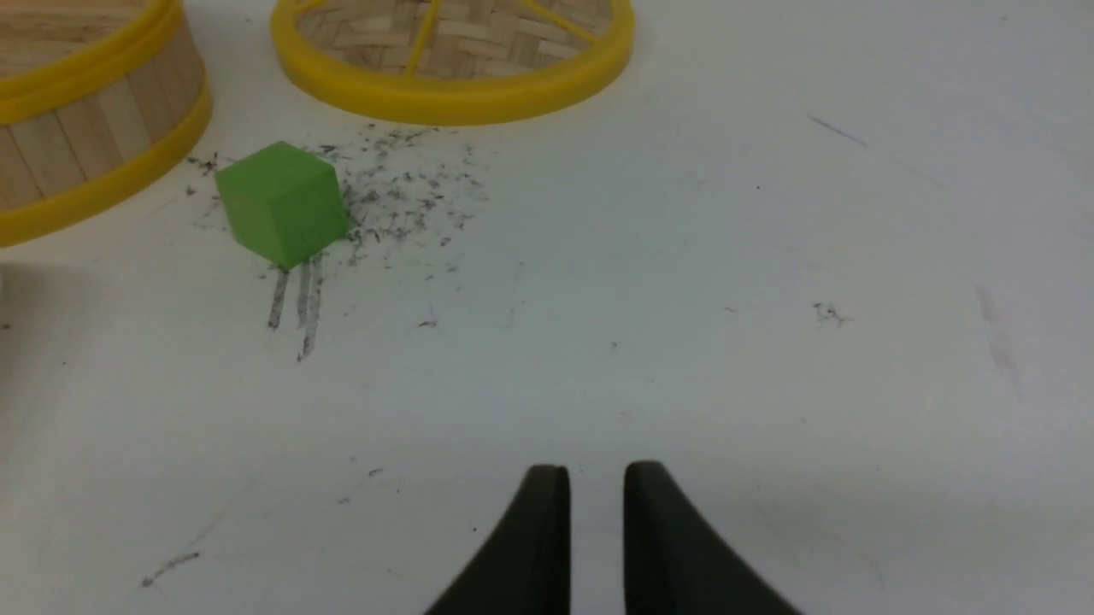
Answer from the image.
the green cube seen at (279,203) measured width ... 1.7 inches
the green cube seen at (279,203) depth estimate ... 10.7 inches
